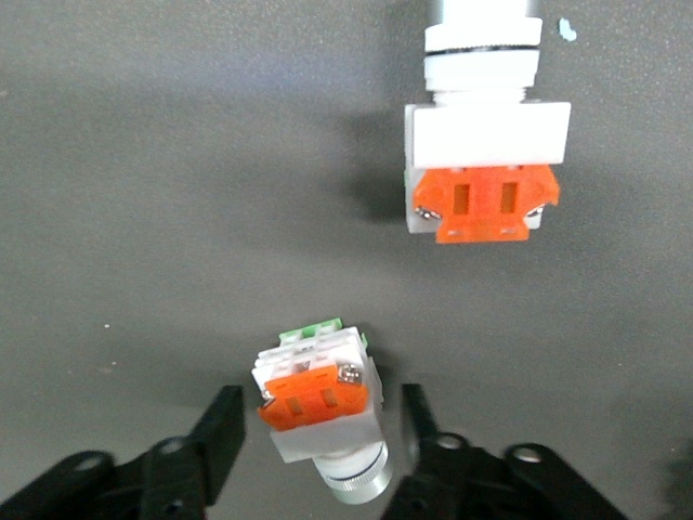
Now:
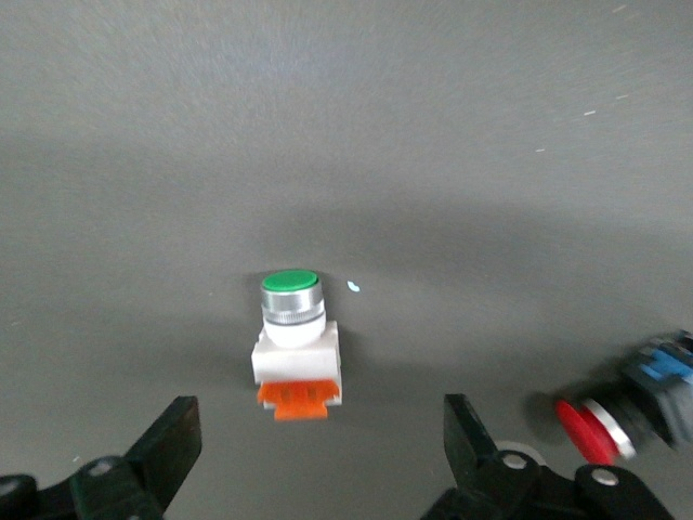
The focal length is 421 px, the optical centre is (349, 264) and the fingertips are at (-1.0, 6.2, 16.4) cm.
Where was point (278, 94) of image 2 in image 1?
out of view
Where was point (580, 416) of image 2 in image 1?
out of view
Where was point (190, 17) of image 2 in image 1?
out of view
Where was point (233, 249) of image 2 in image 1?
out of view
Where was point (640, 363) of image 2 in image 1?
out of view
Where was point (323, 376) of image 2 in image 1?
[534, 160]
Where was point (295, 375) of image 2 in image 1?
[483, 156]
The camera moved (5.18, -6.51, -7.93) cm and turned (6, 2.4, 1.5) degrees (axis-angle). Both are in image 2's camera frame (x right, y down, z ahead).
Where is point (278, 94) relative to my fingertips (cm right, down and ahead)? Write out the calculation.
Same point in image 1: out of view, so can't triangulate
Depth ≈ 17.7 cm
Right of the camera = (x - centre x) × depth / focal length = (278 - 349) × 17.7 / 421 = -3.0 cm
Down from the camera = (y - centre y) × depth / focal length = (94 - 264) × 17.7 / 421 = -7.1 cm
Offset = (right, down, depth) - fingertips = (-3.0, -7.1, 17.7) - (-1.0, 6.2, 16.4) = (-2.0, -13.3, 1.3) cm
Would the fingertips close on that exact spot? no
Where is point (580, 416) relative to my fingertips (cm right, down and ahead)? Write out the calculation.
Same point in image 1: out of view, so can't triangulate
Depth ≈ 20.1 cm
Right of the camera ≈ 11.2 cm
Down from the camera ≈ 7.3 cm
Offset = (right, down, depth) - fingertips = (11.2, 7.3, 20.1) - (-1.0, 6.2, 16.4) = (12.2, 1.1, 3.7) cm
Would the fingertips close on that exact spot? no
